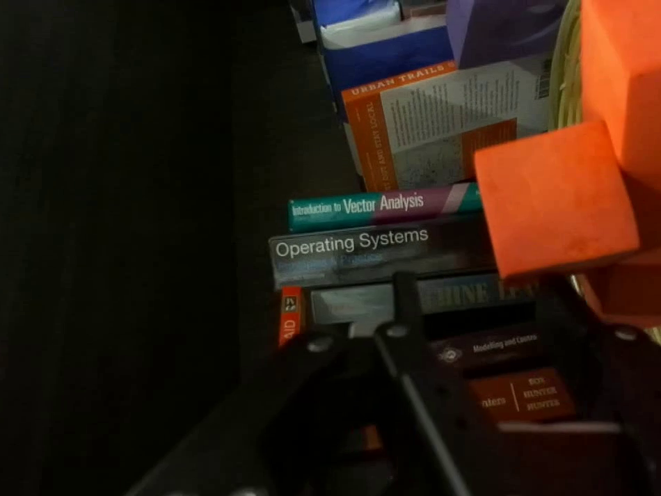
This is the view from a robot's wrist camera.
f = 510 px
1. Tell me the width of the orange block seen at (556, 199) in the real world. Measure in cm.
about 3.6 centimeters
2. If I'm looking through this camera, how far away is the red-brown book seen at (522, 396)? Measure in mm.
about 298 millimeters
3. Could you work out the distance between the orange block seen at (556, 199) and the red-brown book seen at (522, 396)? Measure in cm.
about 19.3 centimeters
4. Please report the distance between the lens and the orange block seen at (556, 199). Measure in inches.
about 5.4 inches
